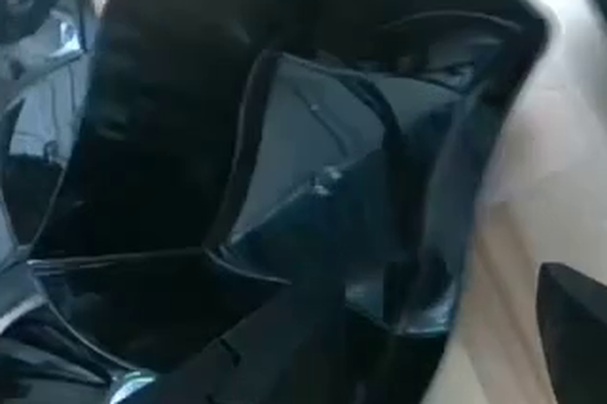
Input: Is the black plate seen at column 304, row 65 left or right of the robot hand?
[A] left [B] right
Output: [A] left
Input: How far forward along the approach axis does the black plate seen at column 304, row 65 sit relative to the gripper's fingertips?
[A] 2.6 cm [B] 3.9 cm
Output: [B] 3.9 cm
